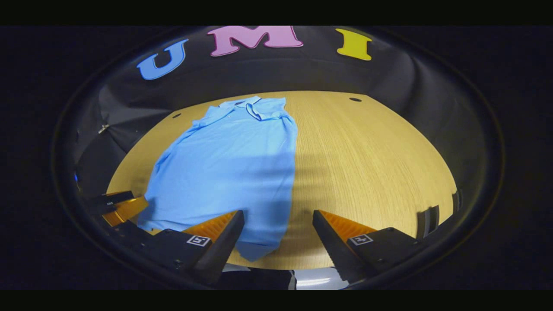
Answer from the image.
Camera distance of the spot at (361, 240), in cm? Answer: about 6.5cm
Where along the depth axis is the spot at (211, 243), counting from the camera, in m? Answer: about 0.070m
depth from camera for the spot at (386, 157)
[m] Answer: about 0.240m
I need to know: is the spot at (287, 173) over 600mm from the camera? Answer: no
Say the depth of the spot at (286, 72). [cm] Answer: about 58.4cm
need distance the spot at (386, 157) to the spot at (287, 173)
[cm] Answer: about 23.4cm
